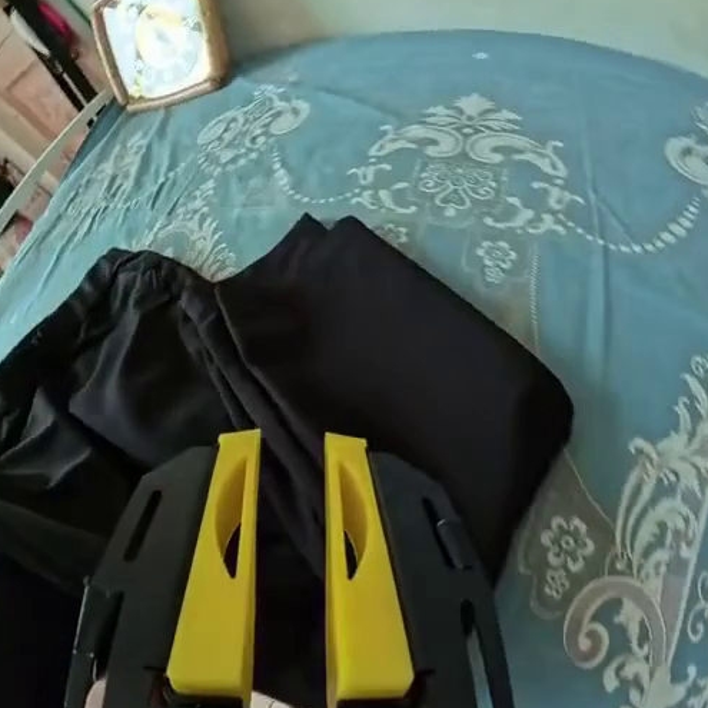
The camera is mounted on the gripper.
> checking depth order, point column 547, row 223 or point column 504, row 577 nearer the camera?
Point column 504, row 577.
> Is the separation between point column 122, row 298 and the camera under 30 centimetres? Reply YES or NO.
NO.
> Quick one: depth of point column 615, row 652?
17.2 centimetres.
> Is it more than 3 centimetres from the camera to point column 438, row 690? Reply YES or NO.
YES.
